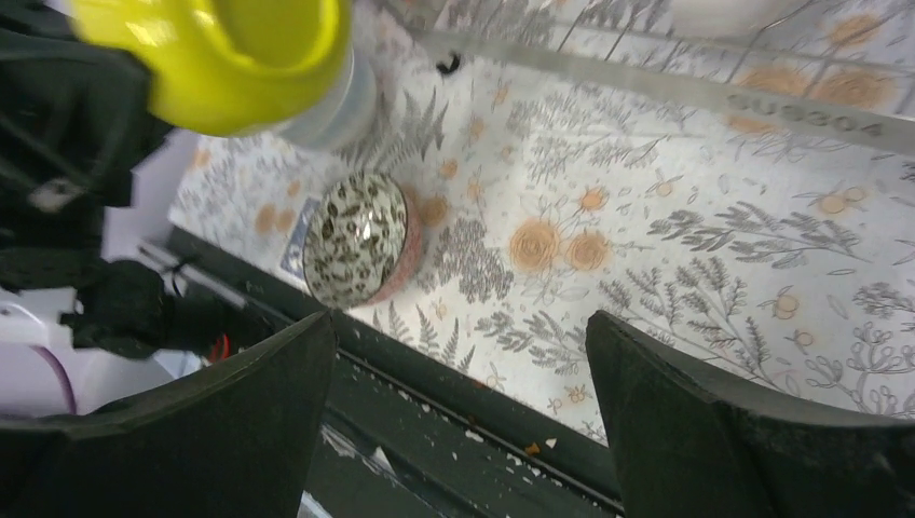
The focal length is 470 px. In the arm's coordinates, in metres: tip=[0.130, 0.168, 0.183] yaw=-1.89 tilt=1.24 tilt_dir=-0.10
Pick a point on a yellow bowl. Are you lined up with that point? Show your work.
Yellow bowl: pixel (243, 58)
Going straight down, the gripper lands at: (618, 362)
Error right in the picture: about -0.068 m
Error up in the picture: about 0.101 m
Picture right, in the arm's axes = (cos(yaw), sin(yaw)) = (cos(-1.89), sin(-1.89)) = (-0.314, -0.949)
Picture up, in the arm's axes = (-sin(yaw), cos(yaw)) = (0.949, -0.314)
Move = error right * picture right + error up * picture up = -0.068 * (-0.314, -0.949) + 0.101 * (0.949, -0.314) = (0.117, 0.033) m
Goal = tip + move = (0.130, 0.168) + (0.117, 0.033) = (0.247, 0.201) m
Distance to move = sqrt(0.117^2 + 0.033^2) = 0.122 m
Lined up (within 0.02 m)? 0.122 >= 0.02, so no
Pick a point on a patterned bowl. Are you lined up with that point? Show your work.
Patterned bowl: pixel (364, 240)
Going straight down, the gripper lands at: (618, 362)
Error right in the picture: about -0.214 m
Error up in the picture: about 0.121 m
Picture right, in the arm's axes = (cos(yaw), sin(yaw)) = (cos(-1.89), sin(-1.89)) = (-0.314, -0.949)
Picture up, in the arm's axes = (-sin(yaw), cos(yaw)) = (0.949, -0.314)
Move = error right * picture right + error up * picture up = -0.214 * (-0.314, -0.949) + 0.121 * (0.949, -0.314) = (0.182, 0.165) m
Goal = tip + move = (0.130, 0.168) + (0.182, 0.165) = (0.312, 0.333) m
Distance to move = sqrt(0.182^2 + 0.165^2) = 0.246 m
Lined up (within 0.02 m)? 0.246 >= 0.02, so no
